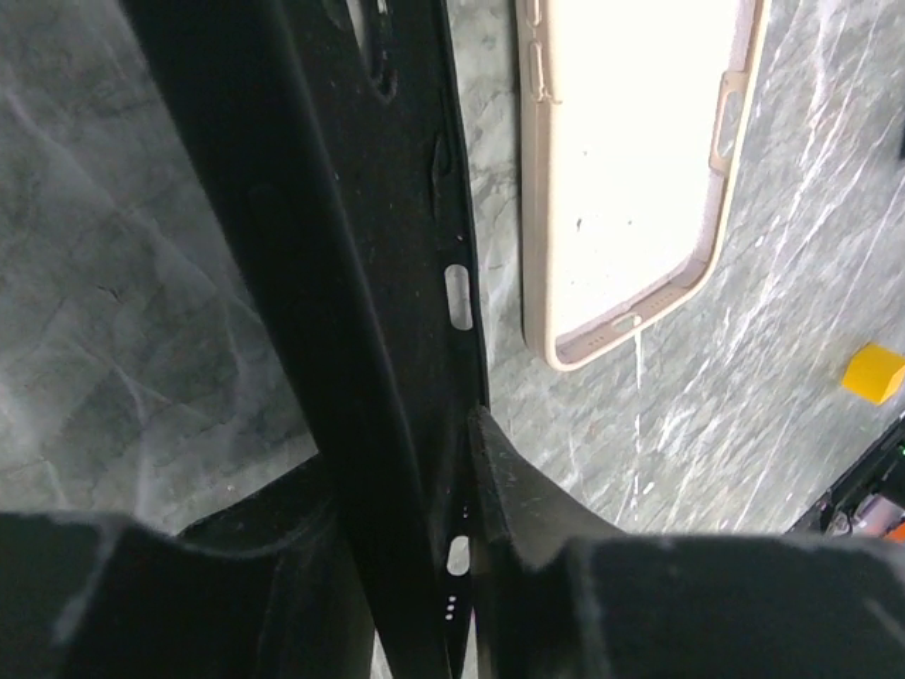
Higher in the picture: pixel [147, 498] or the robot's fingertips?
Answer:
the robot's fingertips
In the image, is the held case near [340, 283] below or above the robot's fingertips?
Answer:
above
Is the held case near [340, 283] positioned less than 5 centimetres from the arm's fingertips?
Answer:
no
